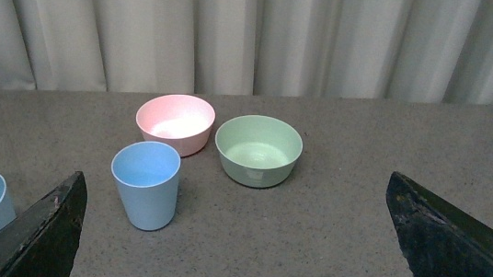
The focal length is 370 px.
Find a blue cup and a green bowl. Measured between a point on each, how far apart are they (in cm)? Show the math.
Blue cup: at (144, 168), depth: about 45.1 cm
Green bowl: at (260, 147), depth: about 55.1 cm
Gap across the image: about 16.0 cm
Depth gap = 55.1 - 45.1 = 10.0 cm
Straight-line distance = sqrt(gap across the image^2 + depth gap^2) = sqrt(16.0^2 + 10.0^2) = 18.9 cm
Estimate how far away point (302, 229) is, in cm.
42.9
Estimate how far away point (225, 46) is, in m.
0.667
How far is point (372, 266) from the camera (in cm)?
38.8
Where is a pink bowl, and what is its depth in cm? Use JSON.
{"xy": [178, 121], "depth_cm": 60.8}
